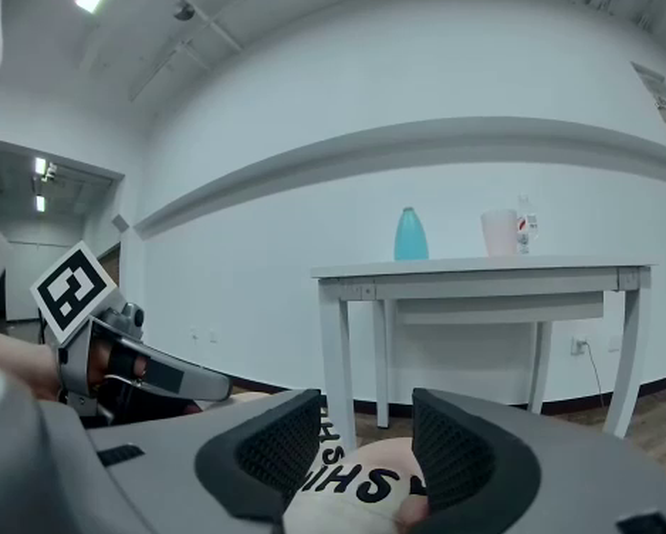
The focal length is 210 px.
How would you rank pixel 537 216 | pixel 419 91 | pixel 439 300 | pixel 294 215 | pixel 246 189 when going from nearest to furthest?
1. pixel 439 300
2. pixel 537 216
3. pixel 419 91
4. pixel 294 215
5. pixel 246 189

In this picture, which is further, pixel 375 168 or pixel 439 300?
pixel 375 168

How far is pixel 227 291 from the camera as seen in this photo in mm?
1511

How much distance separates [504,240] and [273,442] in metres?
0.477

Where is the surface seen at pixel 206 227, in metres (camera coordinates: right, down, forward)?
(-1.048, -0.330, 1.678)

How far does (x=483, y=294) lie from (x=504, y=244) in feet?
0.374

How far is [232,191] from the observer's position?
5.185 feet

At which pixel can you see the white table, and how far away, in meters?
(483, 273), 0.349 meters

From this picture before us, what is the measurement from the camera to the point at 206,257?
1648 millimetres

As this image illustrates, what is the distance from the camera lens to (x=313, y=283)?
3.979ft

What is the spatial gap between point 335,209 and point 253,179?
0.731m

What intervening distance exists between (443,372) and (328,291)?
807 millimetres

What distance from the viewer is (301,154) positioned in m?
1.211

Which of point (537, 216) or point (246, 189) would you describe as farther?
point (246, 189)

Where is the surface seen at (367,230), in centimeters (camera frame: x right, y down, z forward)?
(17.6, -19.2, 110.3)

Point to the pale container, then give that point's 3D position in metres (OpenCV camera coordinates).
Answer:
(500,232), at (0.333, -0.077, 0.350)

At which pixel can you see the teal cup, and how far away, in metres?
(409,233), 0.460 metres

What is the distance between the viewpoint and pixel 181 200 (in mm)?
1728

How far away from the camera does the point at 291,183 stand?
133.8cm

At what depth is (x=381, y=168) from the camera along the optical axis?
1.096 m
